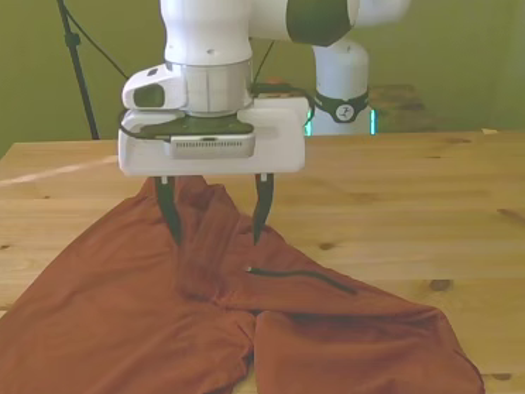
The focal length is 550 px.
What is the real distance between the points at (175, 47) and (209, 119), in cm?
7.8
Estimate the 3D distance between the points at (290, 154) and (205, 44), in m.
0.151
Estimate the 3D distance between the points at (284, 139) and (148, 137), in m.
0.142
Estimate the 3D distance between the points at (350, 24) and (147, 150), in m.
0.248
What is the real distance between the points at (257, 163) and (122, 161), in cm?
14.4
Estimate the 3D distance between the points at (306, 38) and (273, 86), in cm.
6.0
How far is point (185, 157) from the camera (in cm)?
58.8
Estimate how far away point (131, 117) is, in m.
0.558
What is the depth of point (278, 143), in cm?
58.6
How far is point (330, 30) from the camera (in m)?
0.556
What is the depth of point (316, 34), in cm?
55.5
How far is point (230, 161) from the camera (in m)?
0.592
